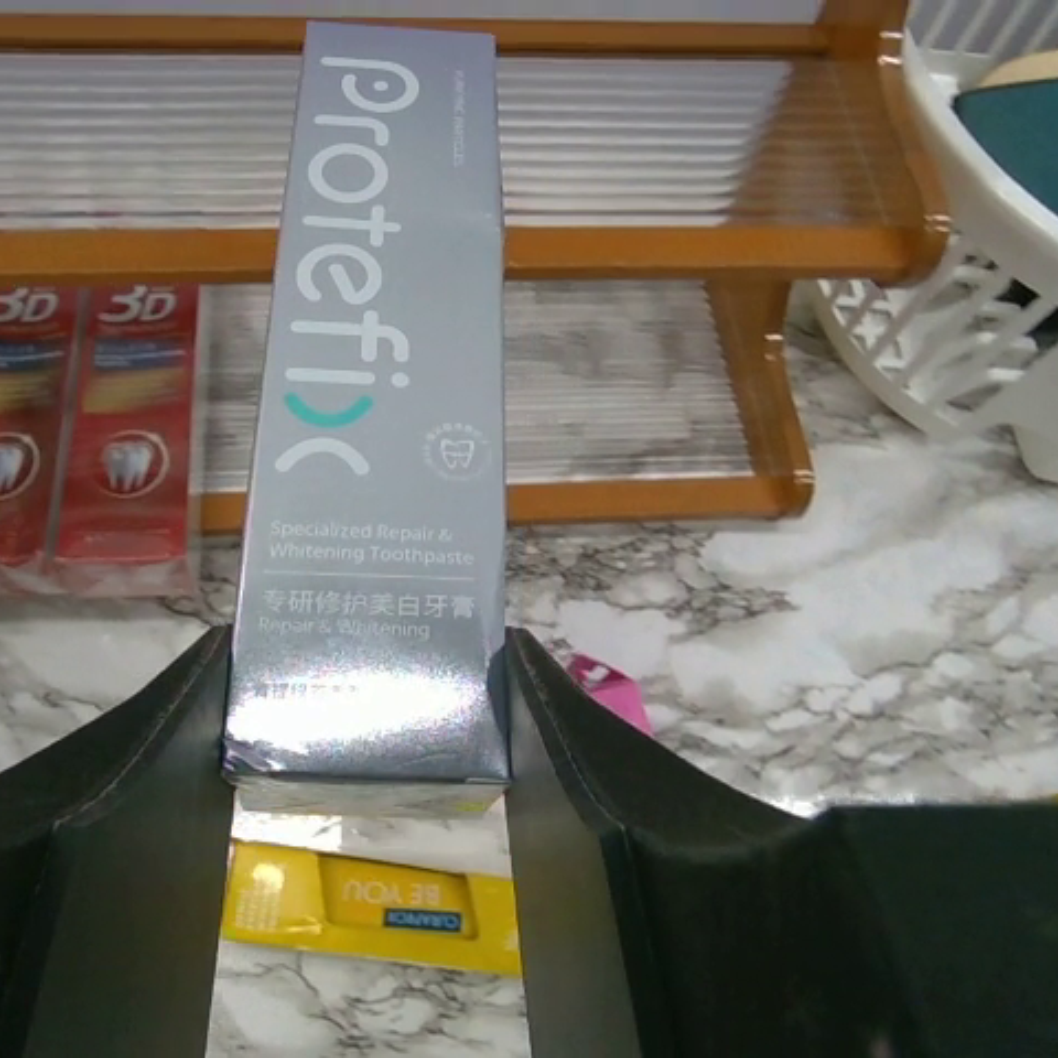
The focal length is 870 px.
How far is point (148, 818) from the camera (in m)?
0.09
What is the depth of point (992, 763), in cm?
41.7
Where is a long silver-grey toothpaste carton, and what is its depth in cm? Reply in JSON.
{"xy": [364, 710], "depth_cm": 12.6}
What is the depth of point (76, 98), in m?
0.36
